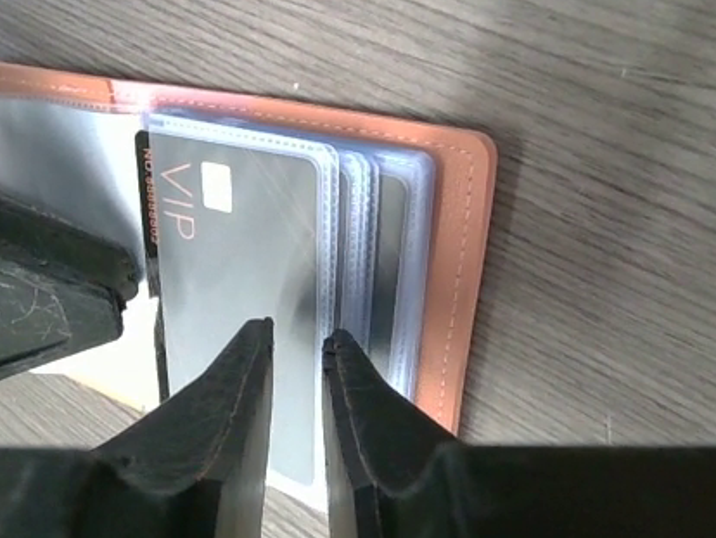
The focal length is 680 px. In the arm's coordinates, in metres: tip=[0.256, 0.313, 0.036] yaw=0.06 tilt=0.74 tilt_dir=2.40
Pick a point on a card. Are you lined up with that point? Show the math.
Card: pixel (244, 232)
Going straight down, the gripper lands at: (340, 305)
Error right in the image ≈ -0.021 m
Error up in the image ≈ 0.018 m
Image right, in the arm's axes = (cos(yaw), sin(yaw)) = (cos(0.06), sin(0.06)) = (0.998, 0.060)
Image up, in the arm's axes = (-sin(yaw), cos(yaw)) = (-0.060, 0.998)
Move = error right · image right + error up · image up = -0.021 · (0.998, 0.060) + 0.018 · (-0.060, 0.998) = (-0.022, 0.017) m
Goal = tip + move = (0.256, 0.313) + (-0.022, 0.017) = (0.234, 0.330) m
Length of the move = √((-0.022)² + 0.017²) = 0.028 m
Lined up (within 0.02 m)? 0.028 ≥ 0.02, so no
